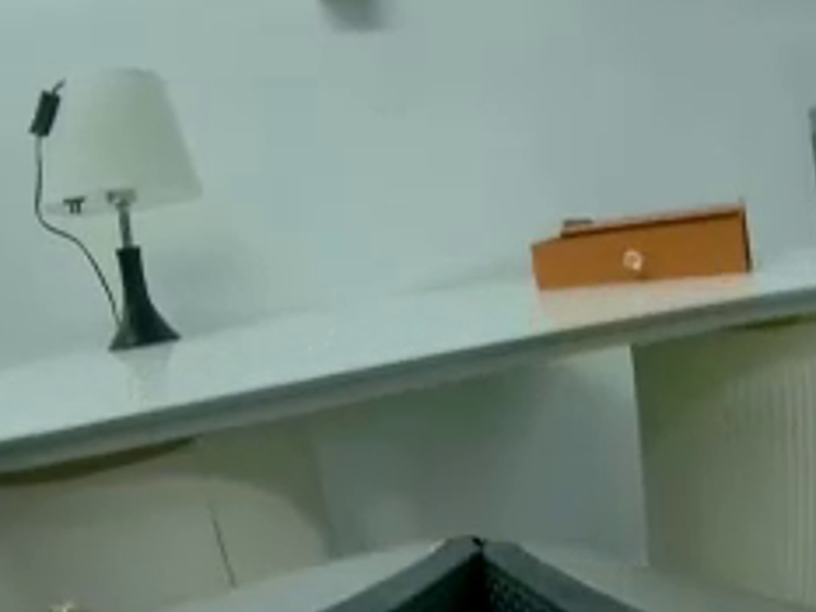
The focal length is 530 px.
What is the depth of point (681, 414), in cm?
53.0
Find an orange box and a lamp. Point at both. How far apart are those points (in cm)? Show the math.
Orange box: pixel (667, 246), depth: about 53.7 cm
Lamp: pixel (113, 152), depth: about 56.4 cm
Offset across the image: about 65.6 cm
Depth offset = 56.4 - 53.7 = 2.7 cm
Distance = sqrt(offset across the image^2 + depth offset^2) = sqrt(65.6^2 + 2.7^2) = 65.7 cm
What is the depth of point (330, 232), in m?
0.85
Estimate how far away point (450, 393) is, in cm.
89.3
